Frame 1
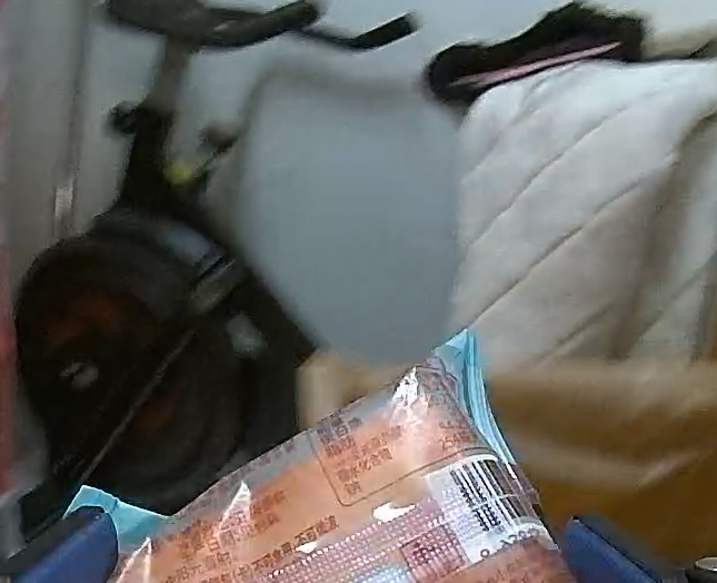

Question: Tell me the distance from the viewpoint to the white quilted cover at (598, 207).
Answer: 0.80 m

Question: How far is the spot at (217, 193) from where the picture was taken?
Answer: 1.49 m

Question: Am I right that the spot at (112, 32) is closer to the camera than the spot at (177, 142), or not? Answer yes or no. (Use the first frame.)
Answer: no

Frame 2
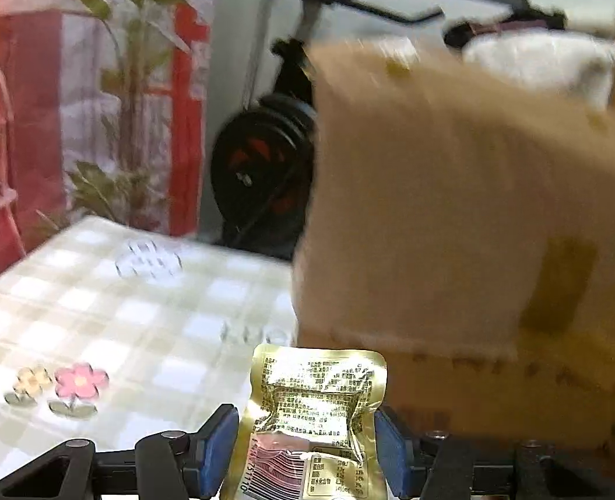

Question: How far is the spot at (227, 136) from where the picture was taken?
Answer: 1.34 m

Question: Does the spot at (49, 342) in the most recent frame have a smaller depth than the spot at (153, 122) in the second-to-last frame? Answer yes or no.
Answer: yes

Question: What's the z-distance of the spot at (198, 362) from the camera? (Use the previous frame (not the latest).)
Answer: 1.25 m

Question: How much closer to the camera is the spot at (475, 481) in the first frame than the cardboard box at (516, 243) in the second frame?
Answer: 0.05 m

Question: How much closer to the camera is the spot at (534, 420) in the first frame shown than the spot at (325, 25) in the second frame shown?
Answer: 0.93 m

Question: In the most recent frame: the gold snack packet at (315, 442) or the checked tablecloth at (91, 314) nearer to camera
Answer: the gold snack packet

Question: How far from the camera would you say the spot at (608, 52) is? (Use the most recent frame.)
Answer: 0.62 m

